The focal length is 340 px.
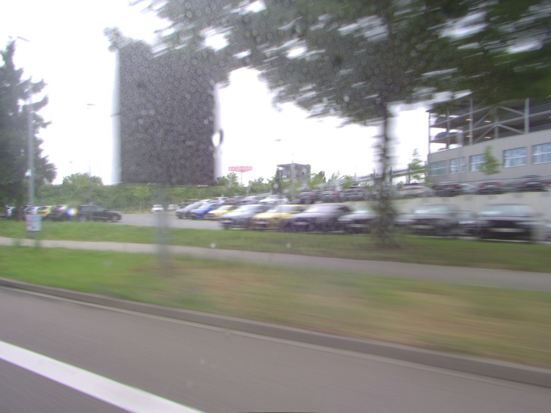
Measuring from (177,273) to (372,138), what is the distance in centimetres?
705

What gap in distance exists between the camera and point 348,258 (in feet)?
30.4

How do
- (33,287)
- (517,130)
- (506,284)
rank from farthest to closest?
(517,130)
(33,287)
(506,284)

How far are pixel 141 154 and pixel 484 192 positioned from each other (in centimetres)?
2590

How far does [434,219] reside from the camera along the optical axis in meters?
12.2

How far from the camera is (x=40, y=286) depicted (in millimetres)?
6799

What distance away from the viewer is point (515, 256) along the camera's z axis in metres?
8.15

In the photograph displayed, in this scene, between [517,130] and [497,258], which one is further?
[517,130]

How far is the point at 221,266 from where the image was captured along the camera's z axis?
322 inches

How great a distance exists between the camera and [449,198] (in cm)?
2560

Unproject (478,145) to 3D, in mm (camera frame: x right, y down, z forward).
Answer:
(39526, -11447, 65770)

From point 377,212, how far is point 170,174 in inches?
239

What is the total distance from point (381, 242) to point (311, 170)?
36761 millimetres

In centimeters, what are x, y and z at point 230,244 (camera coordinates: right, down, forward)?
(-165, 136, 1238)

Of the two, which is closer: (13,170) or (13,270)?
(13,270)

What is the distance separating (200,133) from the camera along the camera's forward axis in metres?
7.93

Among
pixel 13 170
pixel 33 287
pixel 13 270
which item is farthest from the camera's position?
pixel 13 170

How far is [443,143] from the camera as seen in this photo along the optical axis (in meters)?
79.3

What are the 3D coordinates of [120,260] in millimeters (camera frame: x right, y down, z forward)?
(-4252, 1429, 9239)

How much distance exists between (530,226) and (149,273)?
11.4 meters

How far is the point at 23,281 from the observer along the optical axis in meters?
7.22

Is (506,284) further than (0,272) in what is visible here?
No

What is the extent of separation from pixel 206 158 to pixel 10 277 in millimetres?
5046
